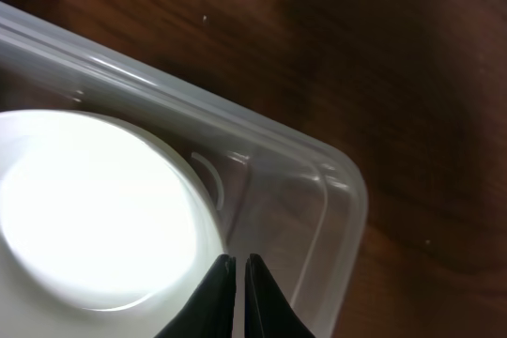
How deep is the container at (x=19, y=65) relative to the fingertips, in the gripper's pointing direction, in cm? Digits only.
9.2
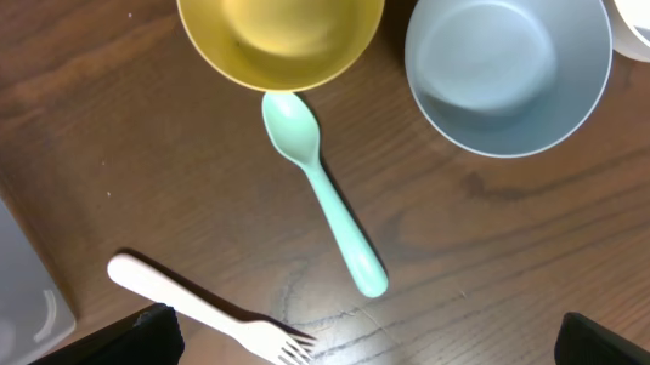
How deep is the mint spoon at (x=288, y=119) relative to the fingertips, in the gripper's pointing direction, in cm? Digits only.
19.2
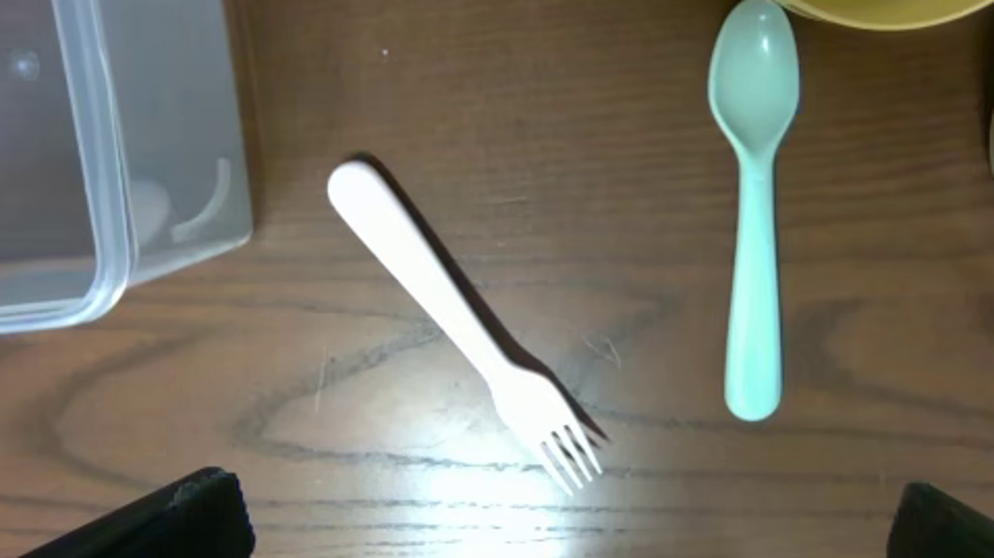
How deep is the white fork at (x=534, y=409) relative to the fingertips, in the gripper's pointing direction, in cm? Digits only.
16.1
